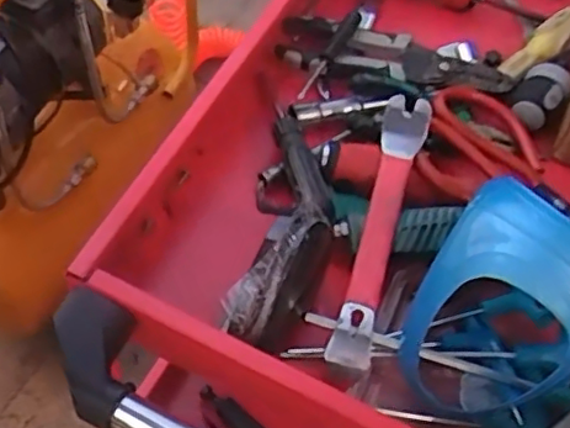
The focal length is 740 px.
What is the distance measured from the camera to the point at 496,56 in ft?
2.04

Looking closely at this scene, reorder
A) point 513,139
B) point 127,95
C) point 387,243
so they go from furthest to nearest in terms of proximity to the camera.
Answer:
1. point 127,95
2. point 513,139
3. point 387,243

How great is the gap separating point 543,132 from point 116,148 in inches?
26.36

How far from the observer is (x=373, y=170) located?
20.02 inches

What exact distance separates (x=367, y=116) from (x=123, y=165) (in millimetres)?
587

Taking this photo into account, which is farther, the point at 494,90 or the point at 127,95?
the point at 127,95

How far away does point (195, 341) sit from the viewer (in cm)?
41.0

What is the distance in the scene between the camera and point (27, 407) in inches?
41.93

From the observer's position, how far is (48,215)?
3.077ft

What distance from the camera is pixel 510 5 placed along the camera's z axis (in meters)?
0.67

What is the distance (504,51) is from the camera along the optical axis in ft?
2.07

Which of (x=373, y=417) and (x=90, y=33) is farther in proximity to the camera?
(x=90, y=33)

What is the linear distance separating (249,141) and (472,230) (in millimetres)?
199

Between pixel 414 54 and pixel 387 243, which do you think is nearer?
pixel 387 243

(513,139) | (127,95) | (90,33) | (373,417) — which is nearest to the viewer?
(373,417)

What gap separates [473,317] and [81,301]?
248 mm

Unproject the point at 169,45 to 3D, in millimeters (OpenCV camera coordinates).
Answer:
(-175, -249, 1140)

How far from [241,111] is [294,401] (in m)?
0.25

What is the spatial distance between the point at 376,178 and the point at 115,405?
22.9cm

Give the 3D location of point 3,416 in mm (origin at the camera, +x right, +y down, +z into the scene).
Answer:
(-416, 297, 1049)

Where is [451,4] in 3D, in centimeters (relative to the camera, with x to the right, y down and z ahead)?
(14.0, -17.4, 65.7)

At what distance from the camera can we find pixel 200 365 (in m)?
0.43

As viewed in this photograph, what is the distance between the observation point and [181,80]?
1149 mm
